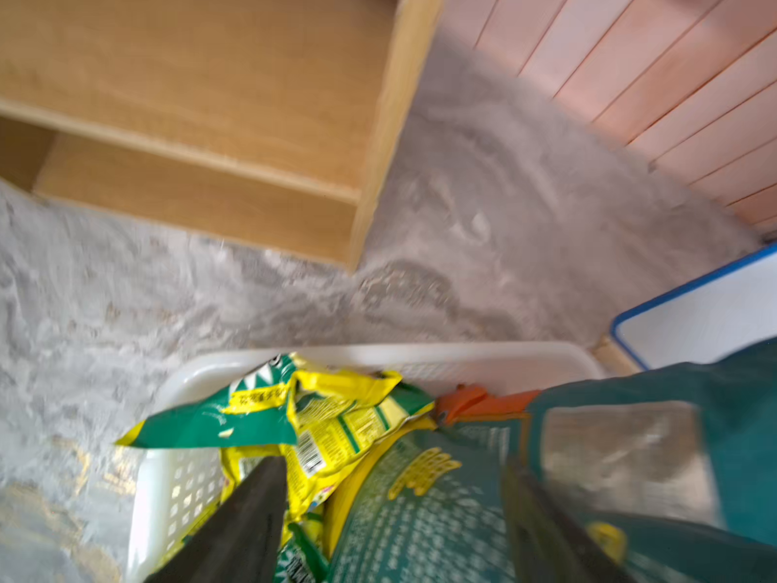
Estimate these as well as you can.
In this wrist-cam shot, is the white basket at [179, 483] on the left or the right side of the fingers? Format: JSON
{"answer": "left"}

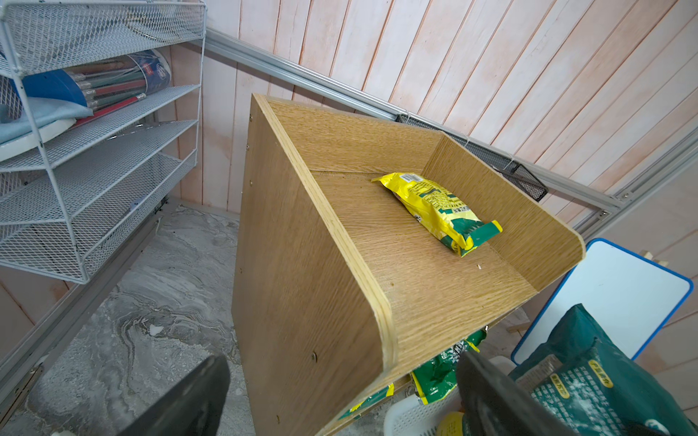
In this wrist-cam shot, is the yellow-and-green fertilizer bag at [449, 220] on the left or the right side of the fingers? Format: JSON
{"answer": "right"}

